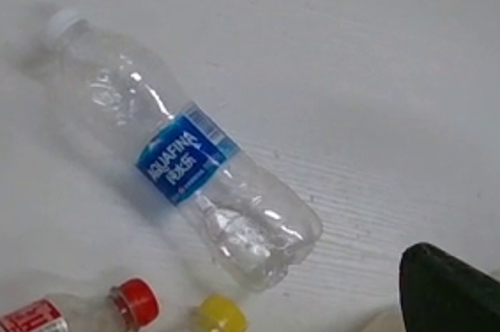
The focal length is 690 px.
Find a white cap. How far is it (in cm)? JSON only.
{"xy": [68, 16], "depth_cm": 45.5}
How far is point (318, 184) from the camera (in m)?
0.516
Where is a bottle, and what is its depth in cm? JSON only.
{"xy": [115, 90], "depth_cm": 48.2}
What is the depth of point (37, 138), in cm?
46.8
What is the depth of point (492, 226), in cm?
54.6
